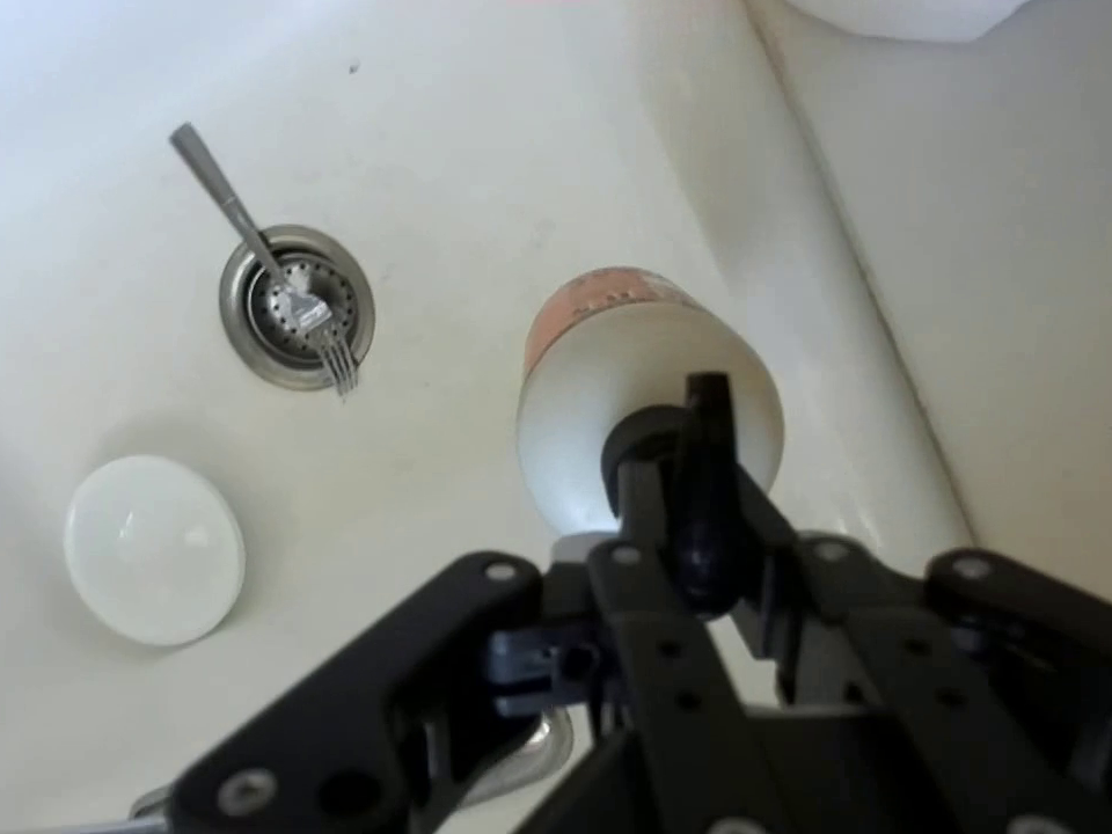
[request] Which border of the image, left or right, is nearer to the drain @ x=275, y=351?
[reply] left
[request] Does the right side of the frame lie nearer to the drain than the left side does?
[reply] no
